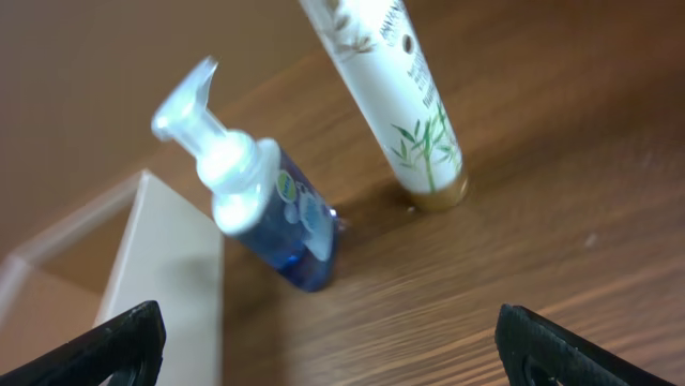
viewer distance to pixel (391, 327)	23.0 cm
pixel (191, 308) z-depth	28.6 cm
closer one (pixel (264, 272), pixel (352, 84))	pixel (352, 84)
sensor-to-pixel (581, 190) distance	22.5 cm
real distance pixel (681, 159) to pixel (391, 327)	20.5 cm
Distance (pixel (19, 245), pixel (264, 272))	69.9 cm
closer to viewer pixel (19, 245) vs pixel (681, 159)	pixel (681, 159)
